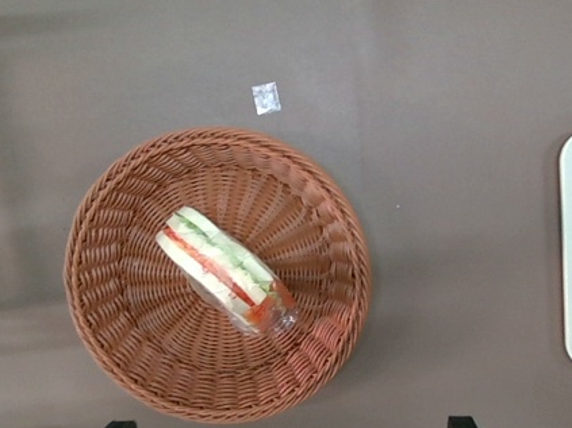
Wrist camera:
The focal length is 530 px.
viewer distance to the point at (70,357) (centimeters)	58.7
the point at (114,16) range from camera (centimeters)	55.0
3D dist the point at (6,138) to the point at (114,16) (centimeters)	16.9
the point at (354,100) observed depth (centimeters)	54.3
